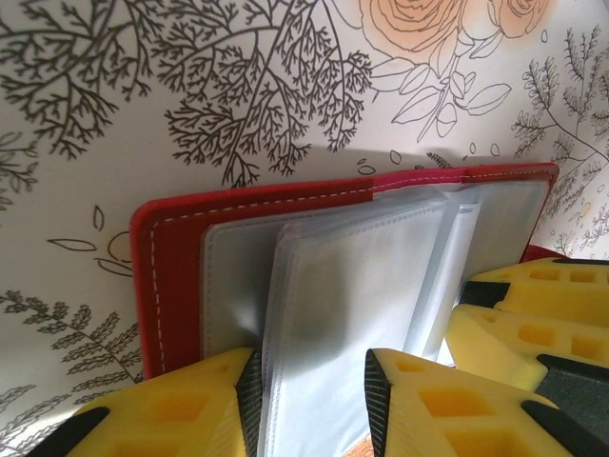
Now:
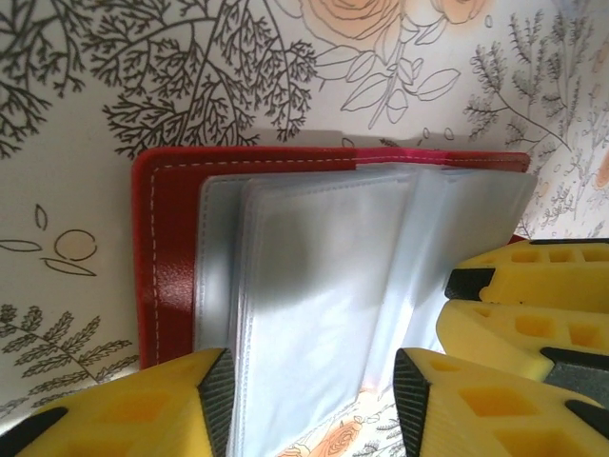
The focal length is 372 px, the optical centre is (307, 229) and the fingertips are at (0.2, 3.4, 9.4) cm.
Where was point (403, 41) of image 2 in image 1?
[458, 54]
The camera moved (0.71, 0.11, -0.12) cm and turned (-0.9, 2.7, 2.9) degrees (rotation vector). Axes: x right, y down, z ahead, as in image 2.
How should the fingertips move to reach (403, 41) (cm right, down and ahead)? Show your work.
Same point in image 1: (458, 54)
Lens distortion: small
With the camera's turn undone = (458, 54) rotated by (0.9, -2.7, -2.9) degrees = (430, 43)
Parallax in x = 430 - 403 = 27 px
Pixels from centre = 430 - 307 = 123 px
Depth = (focal length * move right - pixels from centre * move ahead) / parallax = (372 * 0.71 - 123 * (-0.12)) / 27 = (264.12 - (-14.76)) / 27 = 278.88 / 27 = 10.3 cm
Right of the camera = (x - centre x) * depth / focal length = (403 - 307) * 10.3 / 372 = 2.7 cm
Down from the camera = (y - centre y) * depth / focal length = (41 - 229) * 10.3 / 372 = -5.2 cm
Offset = (right, down, depth) - fingertips = (2.7, -5.2, 10.3) - (0.2, 3.4, 9.4) = (2.5, -8.6, 0.9) cm
Between the fingers? no
